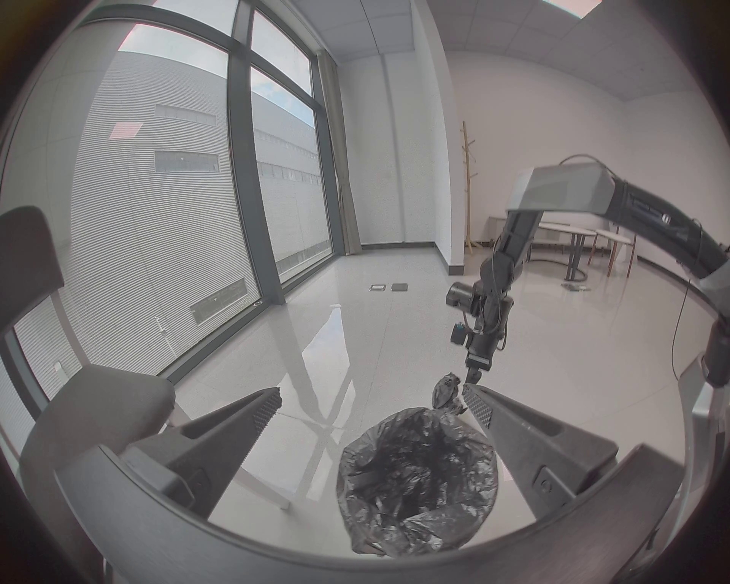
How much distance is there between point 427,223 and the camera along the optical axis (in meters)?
2.62

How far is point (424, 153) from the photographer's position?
2.22 m

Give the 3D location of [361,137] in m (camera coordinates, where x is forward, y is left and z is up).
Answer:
(2.285, 0.053, 2.125)

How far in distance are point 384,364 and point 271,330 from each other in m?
0.71

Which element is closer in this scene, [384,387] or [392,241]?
[384,387]

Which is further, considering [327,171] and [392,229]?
[392,229]

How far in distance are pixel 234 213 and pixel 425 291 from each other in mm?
1440

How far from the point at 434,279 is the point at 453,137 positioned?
1.16 metres

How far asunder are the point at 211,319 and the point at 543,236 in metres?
3.65

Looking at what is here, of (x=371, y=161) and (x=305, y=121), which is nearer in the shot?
(x=305, y=121)

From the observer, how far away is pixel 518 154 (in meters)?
1.79

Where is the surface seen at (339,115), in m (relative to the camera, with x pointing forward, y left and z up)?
(2.004, 0.325, 2.282)

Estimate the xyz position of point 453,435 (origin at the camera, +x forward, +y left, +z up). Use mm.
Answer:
(273, -151, -246)

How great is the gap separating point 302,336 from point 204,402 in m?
0.56

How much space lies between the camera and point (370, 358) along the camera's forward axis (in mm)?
822

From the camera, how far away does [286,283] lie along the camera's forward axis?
1.66 metres

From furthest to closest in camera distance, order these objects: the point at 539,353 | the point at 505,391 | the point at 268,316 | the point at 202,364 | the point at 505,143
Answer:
the point at 505,143 → the point at 268,316 → the point at 202,364 → the point at 539,353 → the point at 505,391

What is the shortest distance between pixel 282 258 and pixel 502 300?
1674 millimetres

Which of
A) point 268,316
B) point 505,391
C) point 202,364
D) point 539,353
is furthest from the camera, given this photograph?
point 268,316

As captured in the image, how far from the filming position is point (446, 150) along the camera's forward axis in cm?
128.7

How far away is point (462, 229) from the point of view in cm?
147.4

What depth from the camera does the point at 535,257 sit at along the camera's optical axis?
1.85 meters

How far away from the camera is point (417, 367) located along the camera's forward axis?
0.74 meters
